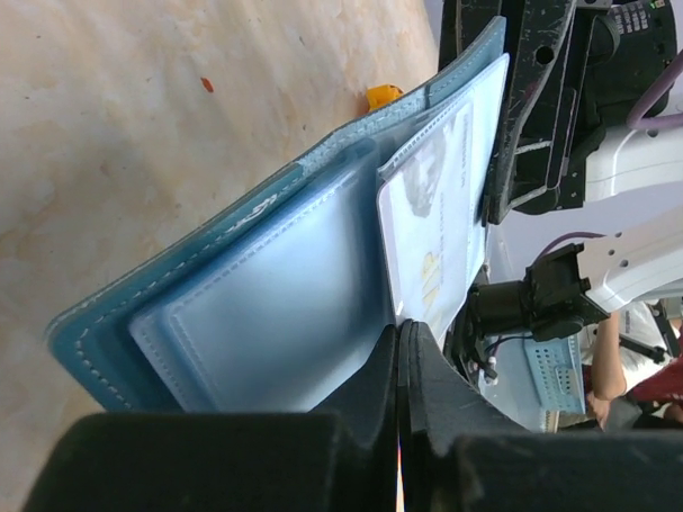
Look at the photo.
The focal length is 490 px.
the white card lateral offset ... right: 0.3in
